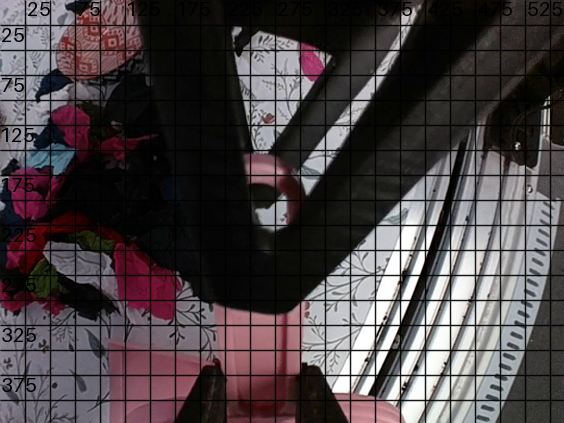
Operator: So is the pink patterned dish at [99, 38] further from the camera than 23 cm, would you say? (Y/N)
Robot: Y
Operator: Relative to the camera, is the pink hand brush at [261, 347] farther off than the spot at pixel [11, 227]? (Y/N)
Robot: N
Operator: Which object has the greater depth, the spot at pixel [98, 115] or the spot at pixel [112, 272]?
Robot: the spot at pixel [98, 115]
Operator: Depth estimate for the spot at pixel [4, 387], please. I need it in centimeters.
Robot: 26.8 cm
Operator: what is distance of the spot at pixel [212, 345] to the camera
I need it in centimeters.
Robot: 28.5 cm
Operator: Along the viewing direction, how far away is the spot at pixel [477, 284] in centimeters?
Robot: 29.5 cm
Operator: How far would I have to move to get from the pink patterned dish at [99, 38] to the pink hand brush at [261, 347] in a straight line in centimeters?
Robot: 40.4 cm
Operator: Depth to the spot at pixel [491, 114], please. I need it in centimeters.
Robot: 32.8 cm
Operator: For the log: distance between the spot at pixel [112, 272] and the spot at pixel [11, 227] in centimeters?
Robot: 15.4 cm
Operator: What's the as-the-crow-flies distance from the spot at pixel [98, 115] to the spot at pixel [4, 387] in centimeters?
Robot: 32.2 cm
